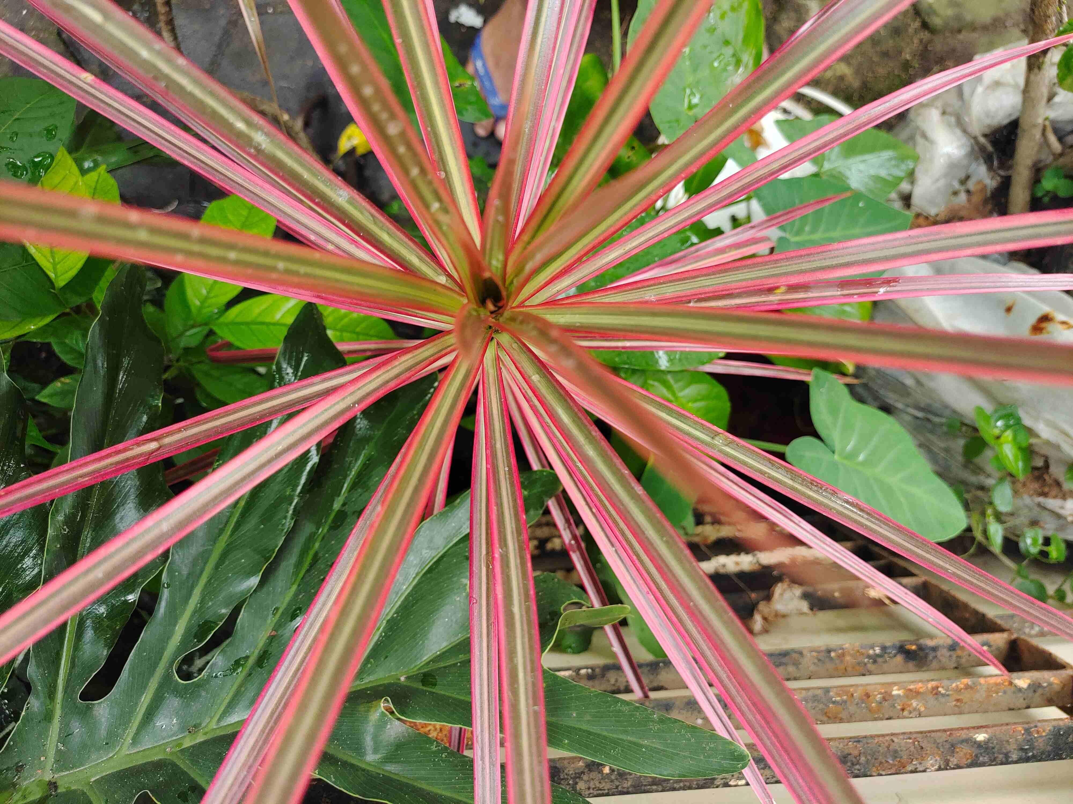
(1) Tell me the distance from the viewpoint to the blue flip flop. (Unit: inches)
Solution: 27.1 inches
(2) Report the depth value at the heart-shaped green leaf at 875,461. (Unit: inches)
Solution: 20.2 inches
